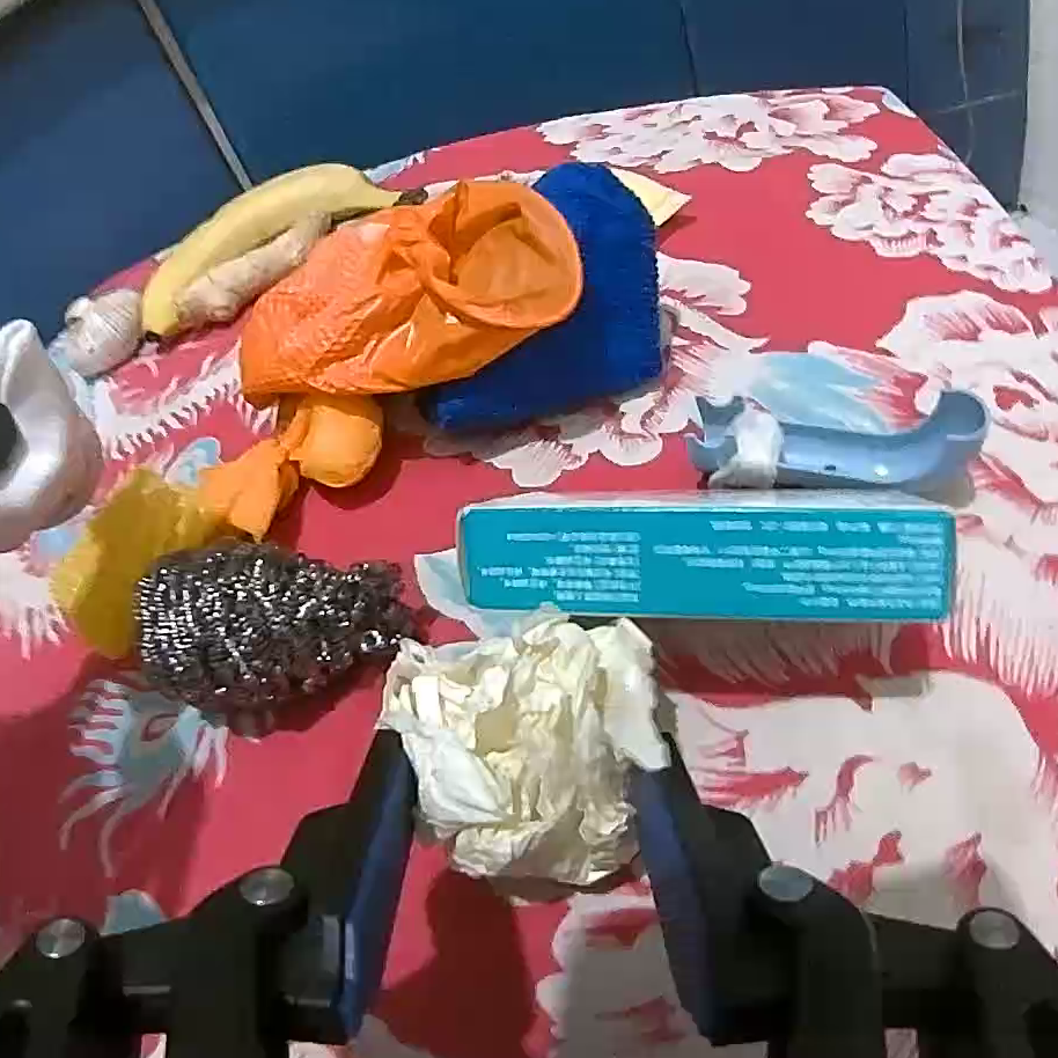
To pick up the teal box located at (816, 558), how wide is it across (centimeters)?
=> 2.1 centimeters
Which of the tissue wad located at (527, 730) or the blue scoop located at (938, 448) is the shorter distance from the camera?
=> the tissue wad
In this picture, how far from the camera is the teal box located at (816, 558) (centimeters)?
=> 11.1 centimeters
Not the length, the width: how wide is the tissue wad located at (527, 730) (centimeters)?
=> 4.0 centimeters
